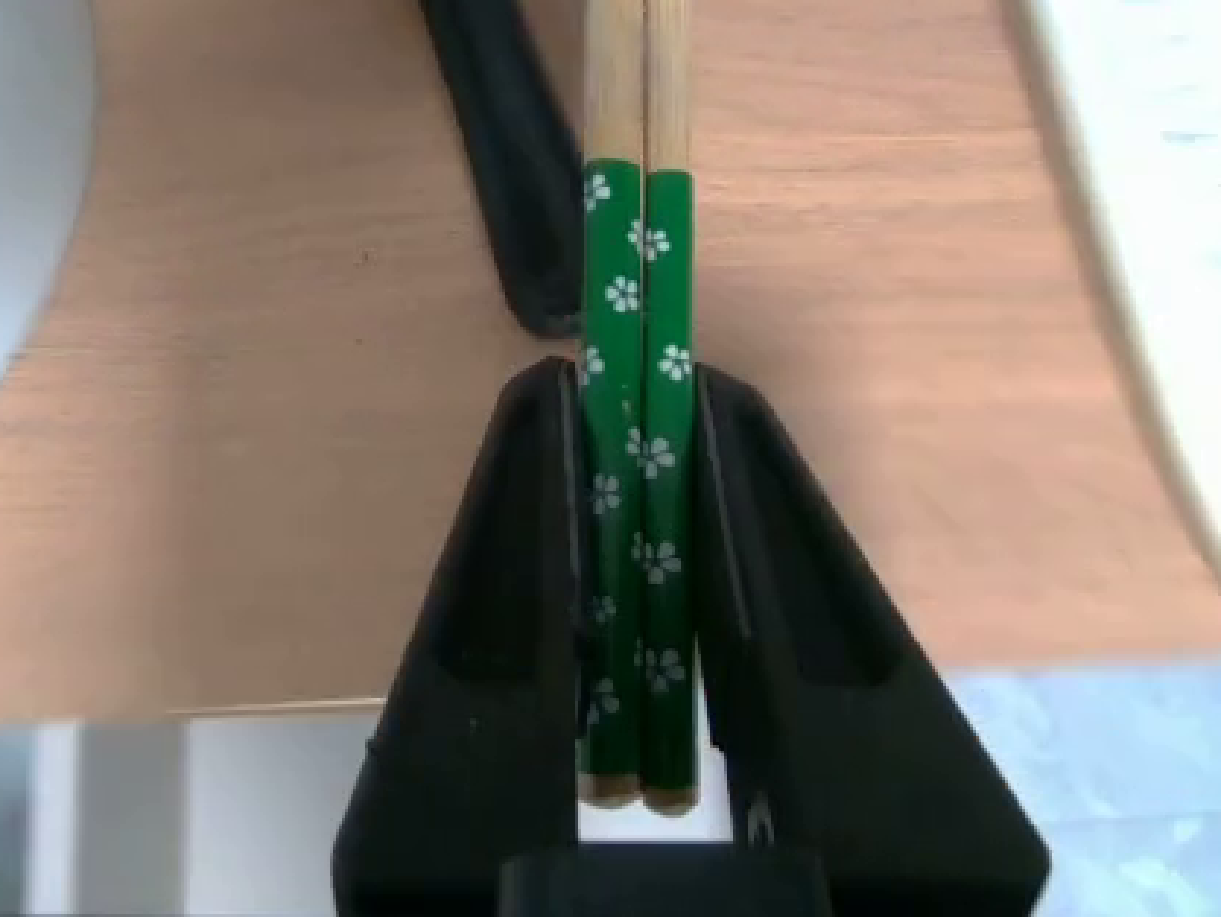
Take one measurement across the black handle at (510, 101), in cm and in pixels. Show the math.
Actual size ~ 1.7 cm
Endpoints: (457, 120), (551, 88)
Size in the image = sqrt((551 - 457)**2 + (120 - 88)**2) = 99 px
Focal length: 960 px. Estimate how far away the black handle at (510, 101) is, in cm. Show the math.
Distance from the camera = focal length * actual size / size in the image = 960 * 1.7 / 99 = 16.5 cm
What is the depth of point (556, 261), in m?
0.160
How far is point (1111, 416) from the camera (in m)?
0.168
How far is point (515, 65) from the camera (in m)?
0.164
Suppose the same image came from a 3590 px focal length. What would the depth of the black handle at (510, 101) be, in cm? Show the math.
Distance from the camera = focal length * actual size / size in the image = 3590 * 1.7 / 99 = 61.6 cm
